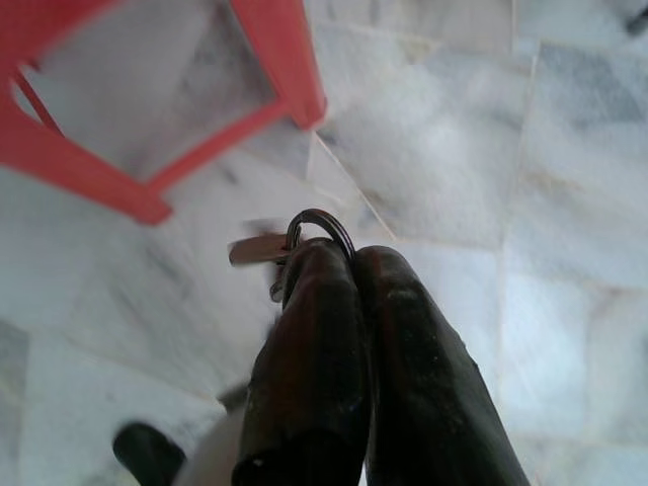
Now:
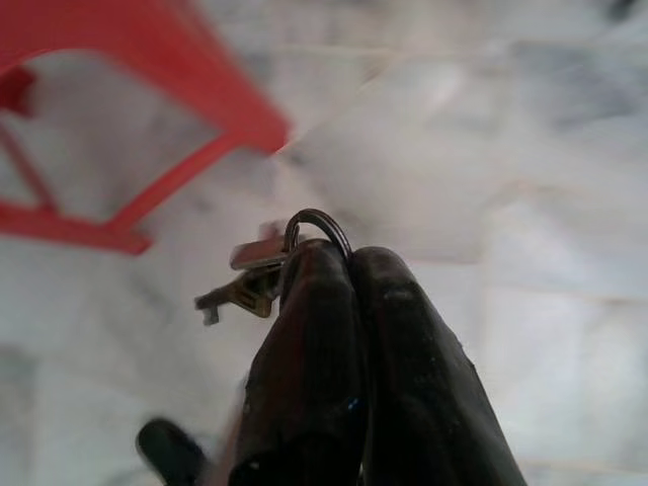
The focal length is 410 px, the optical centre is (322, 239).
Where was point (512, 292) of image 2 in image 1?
[529, 278]
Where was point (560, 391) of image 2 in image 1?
[565, 372]
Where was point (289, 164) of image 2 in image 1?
[323, 141]
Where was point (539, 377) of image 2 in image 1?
[547, 359]
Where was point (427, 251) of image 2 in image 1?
[453, 236]
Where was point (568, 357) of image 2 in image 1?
[574, 342]
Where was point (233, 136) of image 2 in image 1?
[289, 104]
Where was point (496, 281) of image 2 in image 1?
[515, 268]
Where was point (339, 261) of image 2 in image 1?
on the gripper
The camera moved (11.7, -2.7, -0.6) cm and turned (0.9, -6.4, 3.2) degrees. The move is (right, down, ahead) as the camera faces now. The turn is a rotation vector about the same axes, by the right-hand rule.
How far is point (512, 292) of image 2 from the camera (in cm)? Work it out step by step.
Same point in image 1: (529, 278)
Lens distortion: small
With the camera's turn undone = (529, 278) rotated by (-0.9, 6.4, -3.2) degrees = (593, 274)
Parallax in x = 593 - 512 = 81 px
Pixels from centre = 593 - 322 = 271 px
Depth = (focal length * move right - pixels from centre * move ahead) / parallax = (410 * 11.7 - 271 * (-0.6)) / 81 = (4797 - (-162.6)) / 81 = 4959.6 / 81 = 61.2 cm
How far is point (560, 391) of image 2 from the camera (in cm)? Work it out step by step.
Same point in image 1: (565, 372)
Lens distortion: small
With the camera's turn undone = (565, 372) rotated by (-0.9, 6.4, -3.2) degrees = (641, 374)
Parallax in x = 641 - 560 = 81 px
Pixels from centre = 641 - 322 = 319 px
Depth = (focal length * move right - pixels from centre * move ahead) / parallax = (410 * 11.7 - 319 * (-0.6)) / 81 = (4797 - (-191.4)) / 81 = 4988.4 / 81 = 61.6 cm
